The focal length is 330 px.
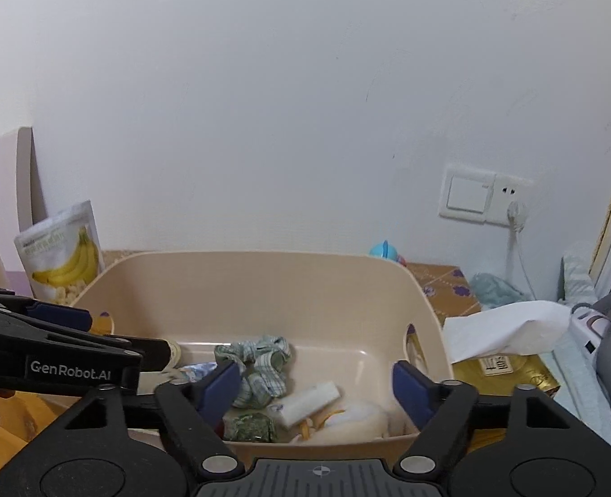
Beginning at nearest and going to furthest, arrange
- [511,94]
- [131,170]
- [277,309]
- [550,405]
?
[550,405] < [277,309] < [511,94] < [131,170]

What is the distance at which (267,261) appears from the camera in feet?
1.072

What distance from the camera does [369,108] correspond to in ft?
1.521

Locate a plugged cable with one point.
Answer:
(515, 209)

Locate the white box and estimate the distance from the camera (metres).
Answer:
[308, 402], 0.278 metres

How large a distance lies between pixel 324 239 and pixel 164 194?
0.289 metres

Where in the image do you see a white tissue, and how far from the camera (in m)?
(504,328), 0.239 m

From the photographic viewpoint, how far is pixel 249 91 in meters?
0.465

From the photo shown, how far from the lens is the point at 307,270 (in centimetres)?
32.8

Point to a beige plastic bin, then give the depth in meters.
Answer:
(252,279), 0.334 meters

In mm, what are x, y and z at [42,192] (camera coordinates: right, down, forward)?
(-565, -139, 550)

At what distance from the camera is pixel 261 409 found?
0.285 metres

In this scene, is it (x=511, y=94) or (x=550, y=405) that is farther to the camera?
(x=511, y=94)

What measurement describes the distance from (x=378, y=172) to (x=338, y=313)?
0.259m

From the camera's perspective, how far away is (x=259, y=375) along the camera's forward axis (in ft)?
0.957

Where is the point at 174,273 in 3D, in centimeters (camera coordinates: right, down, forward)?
(-13.7, 2.3, 33.2)

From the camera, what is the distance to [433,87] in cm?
43.8

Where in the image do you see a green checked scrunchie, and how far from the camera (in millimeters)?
[257, 364], 295 millimeters

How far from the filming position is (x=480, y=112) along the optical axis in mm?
445

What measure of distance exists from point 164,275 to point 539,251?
632mm

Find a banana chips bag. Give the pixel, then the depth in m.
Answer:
(64, 254), 0.368 m

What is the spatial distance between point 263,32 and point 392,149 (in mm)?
267

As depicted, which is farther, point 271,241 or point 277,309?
point 271,241
